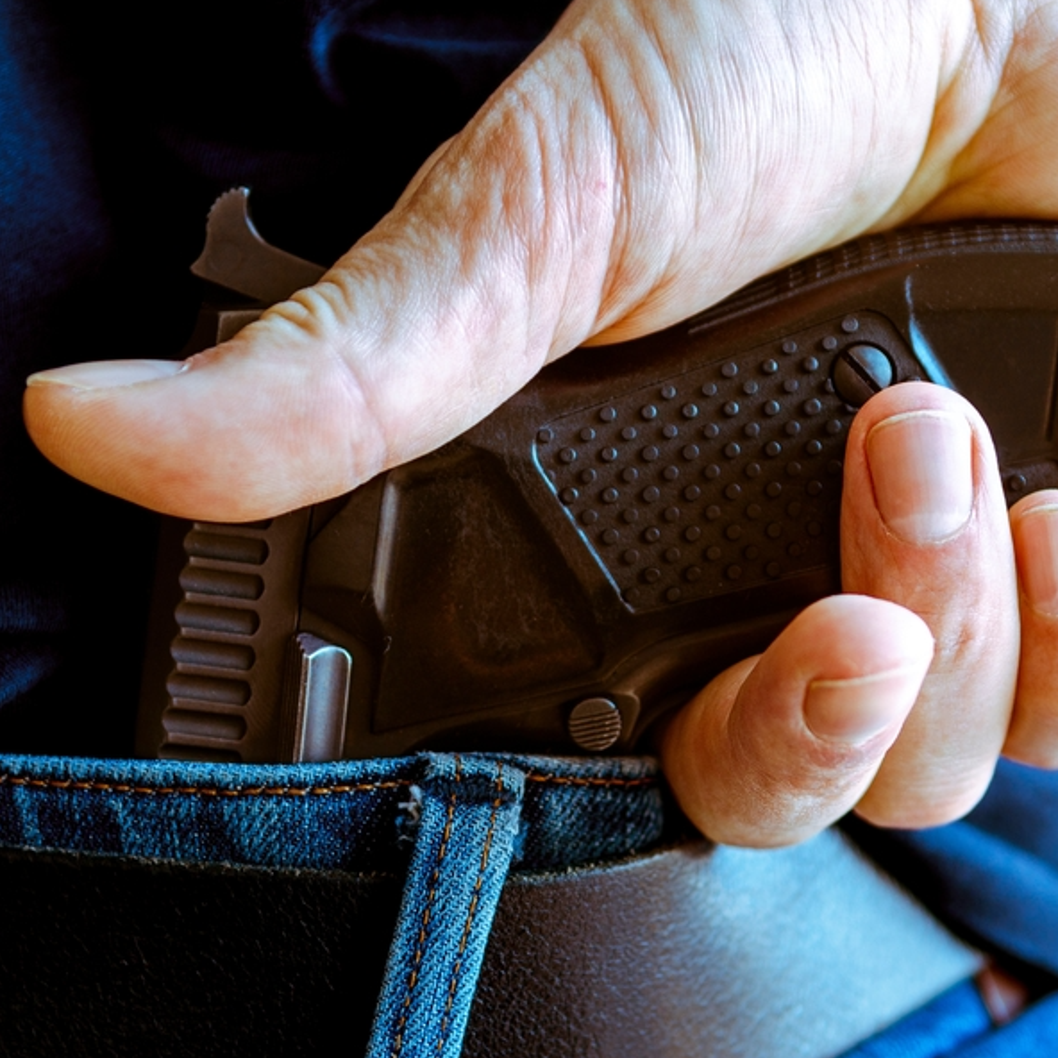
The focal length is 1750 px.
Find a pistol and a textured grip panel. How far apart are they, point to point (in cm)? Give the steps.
Pistol: pixel (631, 497), depth: about 18.4 cm
Textured grip panel: pixel (717, 469), depth: about 18.4 cm
Gap in the image plane: about 0.9 cm
Depth gap = 18.4 - 18.4 = 0.0 cm
Distance = sqrt(gap in the image plane^2 + depth gap^2) = sqrt(0.9^2 + 0.0^2) = 0.9 cm
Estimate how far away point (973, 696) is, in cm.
20.1
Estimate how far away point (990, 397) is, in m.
0.19
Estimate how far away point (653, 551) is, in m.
0.18
